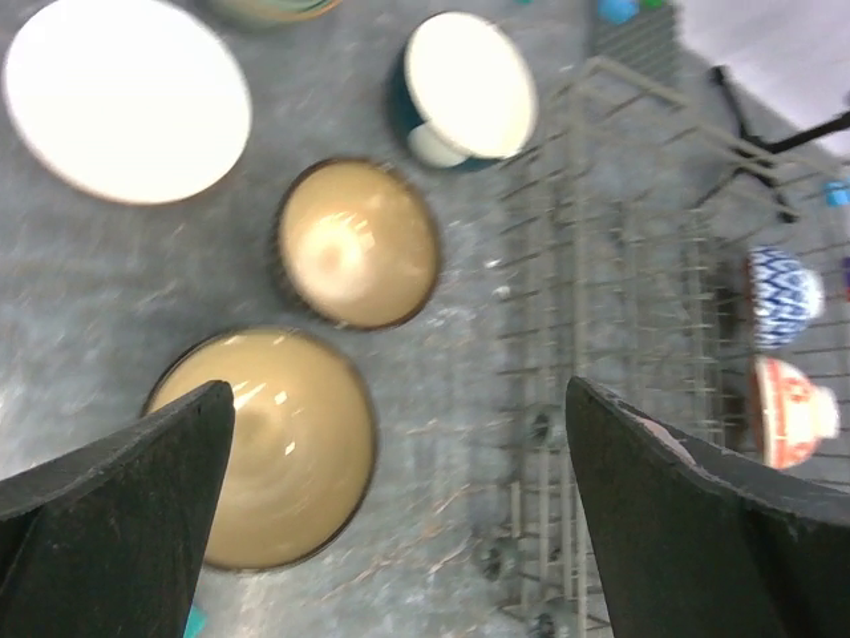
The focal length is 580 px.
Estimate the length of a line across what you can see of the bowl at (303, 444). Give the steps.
Physical size ≈ 12.7 cm
Edges: (230, 333), (316, 552)
Apparent size = sqrt((316 - 230)^2 + (552 - 333)^2) = 235 px
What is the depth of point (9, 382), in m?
0.306
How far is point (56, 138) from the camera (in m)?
0.284
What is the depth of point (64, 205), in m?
0.331
